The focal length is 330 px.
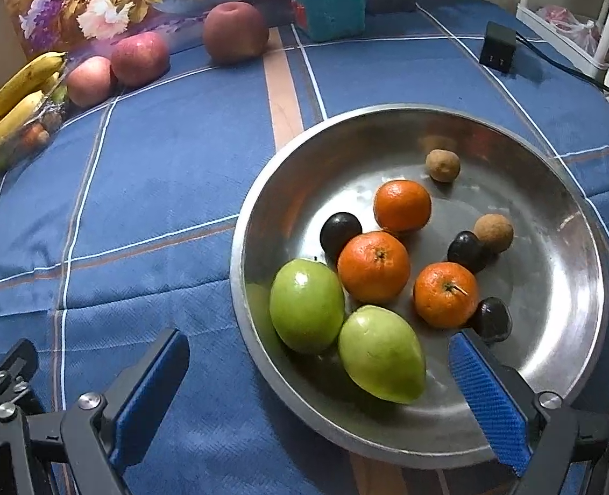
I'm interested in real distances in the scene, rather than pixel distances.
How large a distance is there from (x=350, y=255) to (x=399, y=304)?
1.75 inches

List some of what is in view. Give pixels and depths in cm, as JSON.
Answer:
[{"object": "round steel bowl", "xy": [571, 257], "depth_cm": 16.5}]

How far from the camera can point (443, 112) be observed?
0.697 feet

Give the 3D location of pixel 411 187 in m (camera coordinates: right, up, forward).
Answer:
(0.062, 0.035, 0.182)

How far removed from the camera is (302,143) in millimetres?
210

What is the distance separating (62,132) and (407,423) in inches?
18.69

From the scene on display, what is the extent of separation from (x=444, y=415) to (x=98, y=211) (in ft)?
0.983

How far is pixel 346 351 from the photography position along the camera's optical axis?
0.148 meters

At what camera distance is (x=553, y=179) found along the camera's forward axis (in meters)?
0.178

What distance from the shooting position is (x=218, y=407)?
16.7 cm

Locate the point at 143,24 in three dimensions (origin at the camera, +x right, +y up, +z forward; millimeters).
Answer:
(-220, 297, 330)

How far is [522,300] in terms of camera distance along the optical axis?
173 millimetres

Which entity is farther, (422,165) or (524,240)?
(422,165)

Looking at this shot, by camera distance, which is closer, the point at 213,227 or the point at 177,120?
the point at 213,227

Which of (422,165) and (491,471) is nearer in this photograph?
(491,471)

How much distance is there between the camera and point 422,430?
5.45 inches

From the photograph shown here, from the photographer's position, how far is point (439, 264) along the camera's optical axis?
168 millimetres

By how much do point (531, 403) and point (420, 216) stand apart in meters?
0.133
